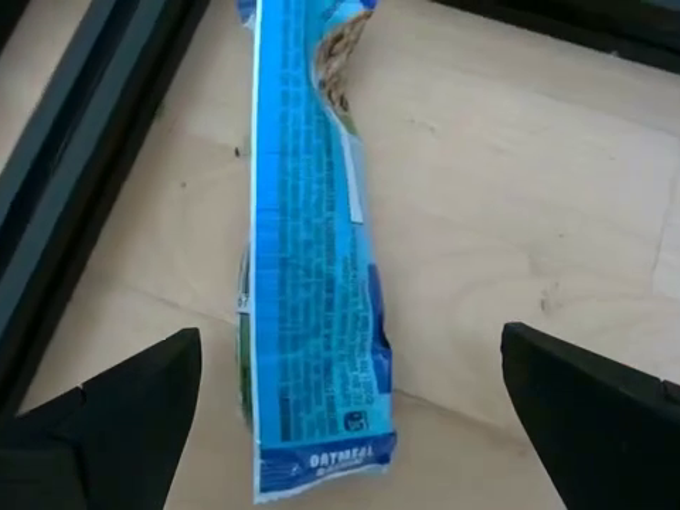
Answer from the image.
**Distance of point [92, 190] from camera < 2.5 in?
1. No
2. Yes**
1

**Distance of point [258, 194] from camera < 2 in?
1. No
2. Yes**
1

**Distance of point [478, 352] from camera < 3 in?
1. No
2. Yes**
1

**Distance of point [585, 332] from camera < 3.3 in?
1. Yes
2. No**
2

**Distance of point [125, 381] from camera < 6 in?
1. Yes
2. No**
1

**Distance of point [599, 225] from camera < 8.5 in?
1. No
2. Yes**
2

